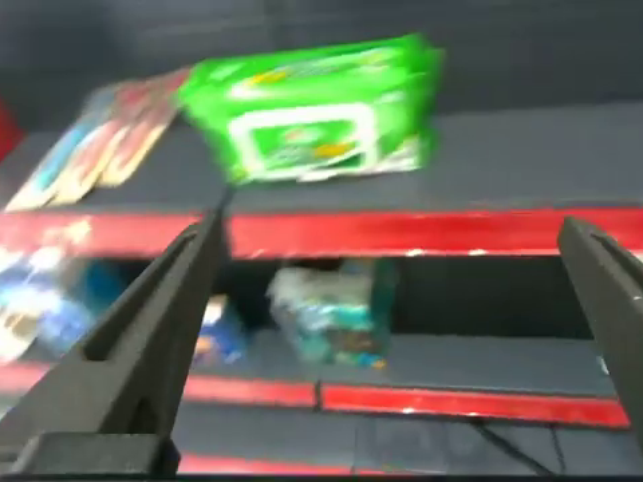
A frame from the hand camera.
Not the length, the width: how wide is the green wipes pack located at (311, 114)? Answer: 0.107 metres
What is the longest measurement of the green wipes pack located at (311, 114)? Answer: 0.192 metres
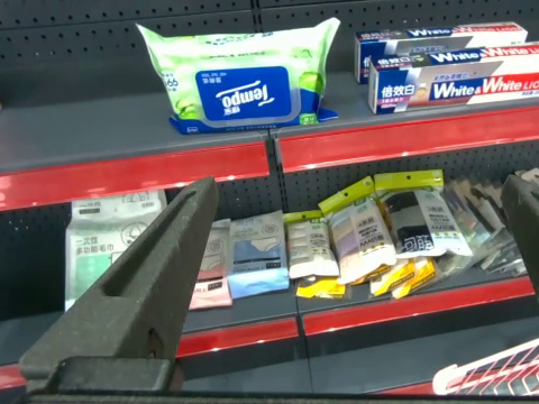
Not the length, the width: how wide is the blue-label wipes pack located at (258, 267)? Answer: 0.109 metres
